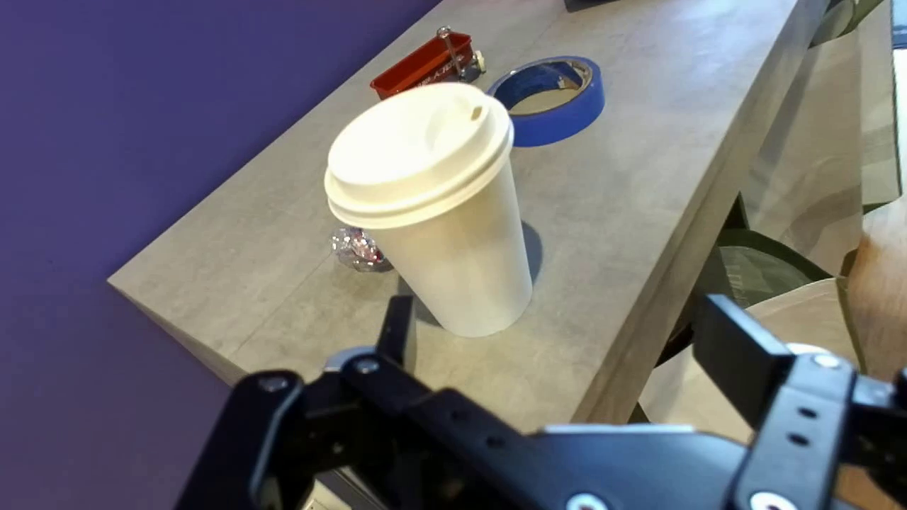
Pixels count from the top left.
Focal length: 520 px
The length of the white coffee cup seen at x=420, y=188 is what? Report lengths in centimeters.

Approximately 12.1 centimeters.

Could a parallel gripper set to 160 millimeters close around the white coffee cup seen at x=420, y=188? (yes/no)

yes

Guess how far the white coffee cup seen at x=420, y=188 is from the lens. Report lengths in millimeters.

205 millimeters, roughly.

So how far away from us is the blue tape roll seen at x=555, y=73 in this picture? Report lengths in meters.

0.442 meters or so.

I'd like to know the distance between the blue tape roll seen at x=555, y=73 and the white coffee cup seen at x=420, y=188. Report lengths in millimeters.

Roughly 288 millimeters in a straight line.

